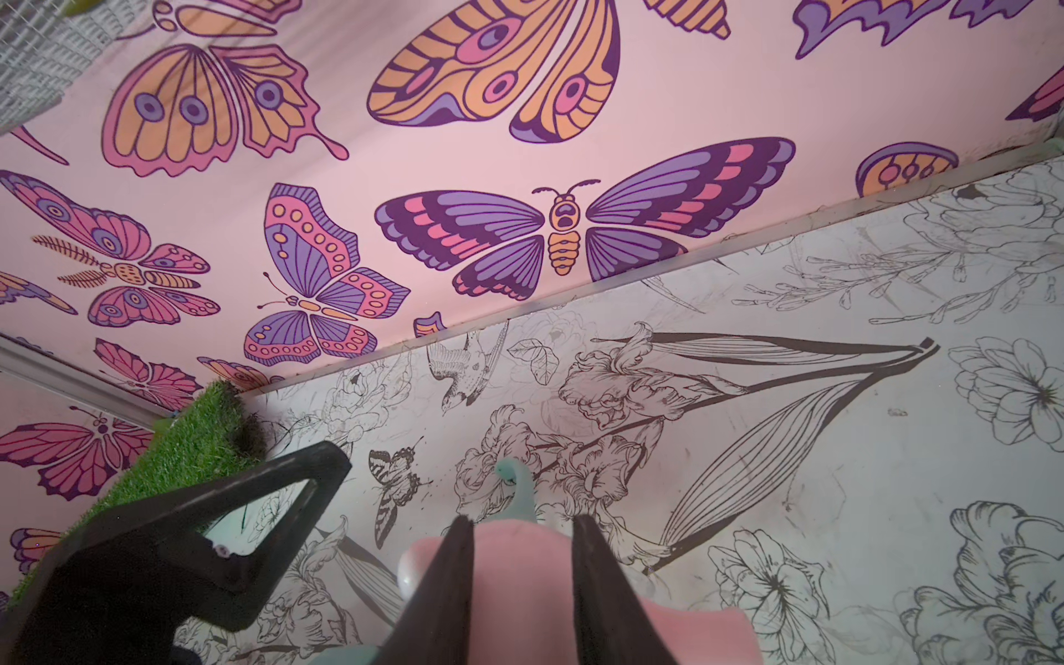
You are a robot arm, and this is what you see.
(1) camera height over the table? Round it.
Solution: About 28 cm
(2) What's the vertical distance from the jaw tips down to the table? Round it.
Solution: About 19 cm
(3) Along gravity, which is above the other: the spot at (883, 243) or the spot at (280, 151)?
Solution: The spot at (280, 151)
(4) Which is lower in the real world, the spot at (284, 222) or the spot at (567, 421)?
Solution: The spot at (567, 421)
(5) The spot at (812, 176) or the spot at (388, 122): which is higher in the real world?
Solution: The spot at (388, 122)
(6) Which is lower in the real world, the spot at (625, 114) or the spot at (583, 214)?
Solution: The spot at (583, 214)
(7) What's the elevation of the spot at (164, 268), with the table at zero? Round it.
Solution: About 19 cm
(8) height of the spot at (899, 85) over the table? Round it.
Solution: About 7 cm
